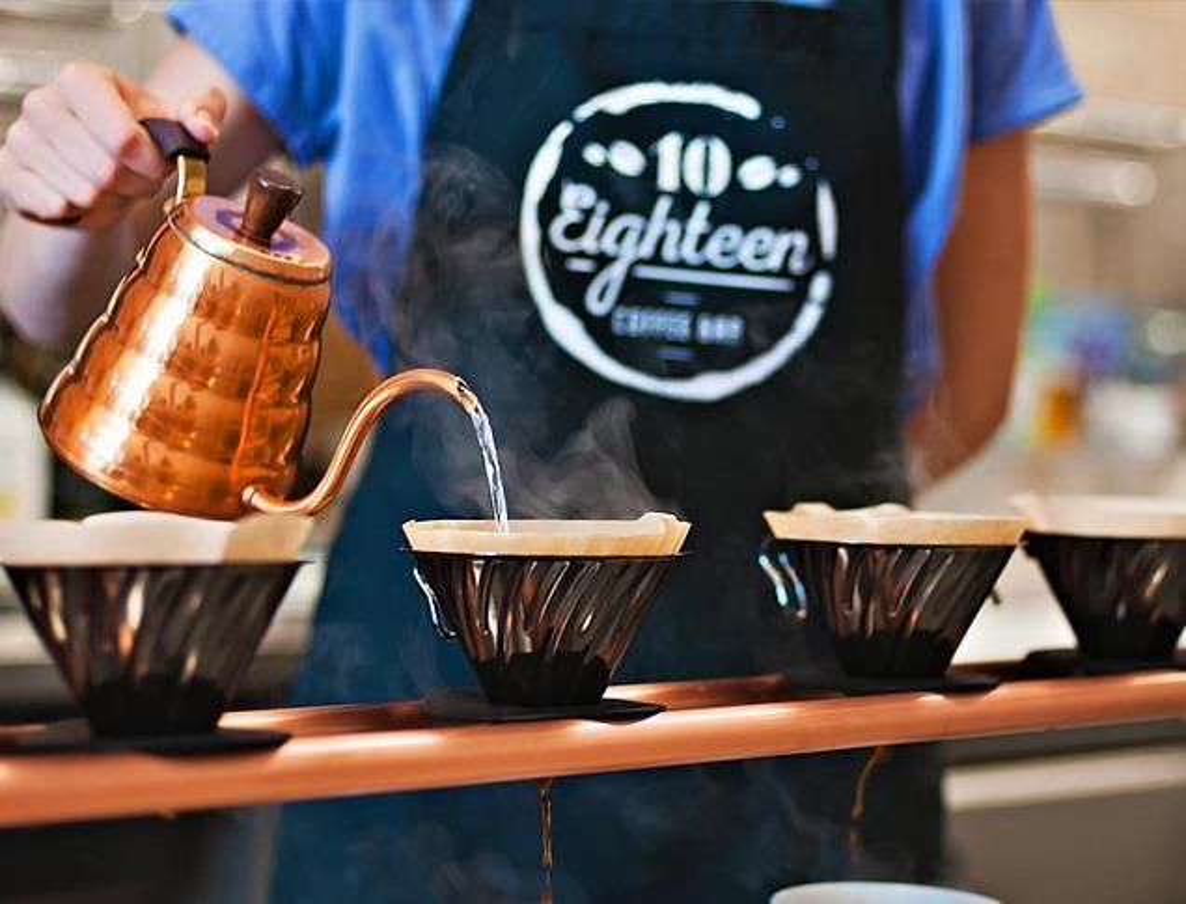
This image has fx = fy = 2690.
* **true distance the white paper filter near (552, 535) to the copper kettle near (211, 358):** 0.2 m.
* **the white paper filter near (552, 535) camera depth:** 1.1 m.
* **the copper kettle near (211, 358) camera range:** 1.2 m.
